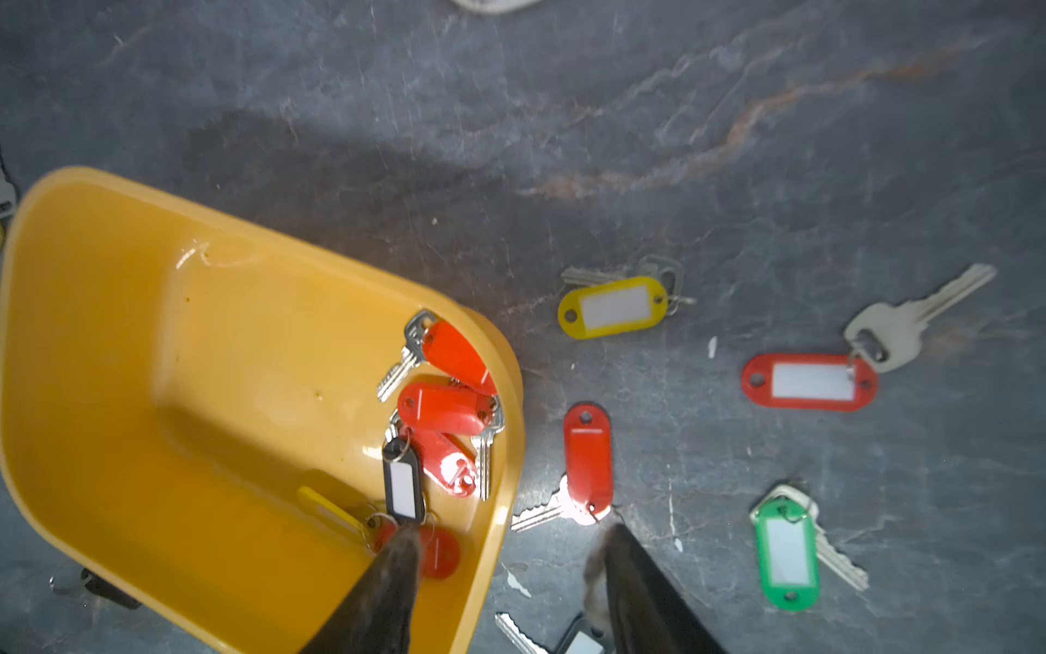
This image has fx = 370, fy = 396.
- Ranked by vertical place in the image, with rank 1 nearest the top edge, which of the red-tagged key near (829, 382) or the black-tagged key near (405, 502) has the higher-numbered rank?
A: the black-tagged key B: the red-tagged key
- A
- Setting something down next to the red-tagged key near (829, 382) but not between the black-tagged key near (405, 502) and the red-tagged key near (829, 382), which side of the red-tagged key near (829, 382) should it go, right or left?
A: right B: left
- A
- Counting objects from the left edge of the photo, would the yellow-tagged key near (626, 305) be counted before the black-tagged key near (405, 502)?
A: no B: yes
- A
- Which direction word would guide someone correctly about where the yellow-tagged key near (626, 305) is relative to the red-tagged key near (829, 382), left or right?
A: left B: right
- A
